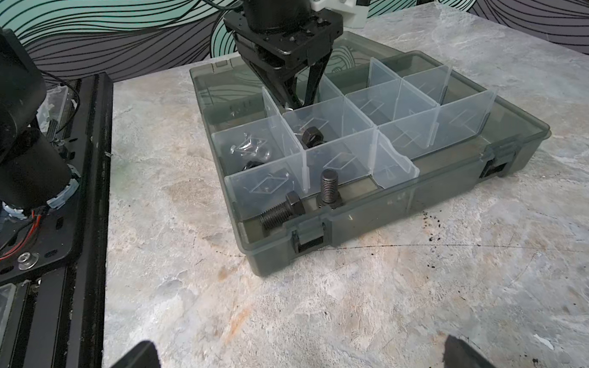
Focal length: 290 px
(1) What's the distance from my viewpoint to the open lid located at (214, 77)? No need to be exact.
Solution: 49 centimeters.
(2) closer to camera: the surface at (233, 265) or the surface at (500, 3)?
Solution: The surface at (233, 265).
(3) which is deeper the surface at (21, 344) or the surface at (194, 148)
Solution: The surface at (194, 148).
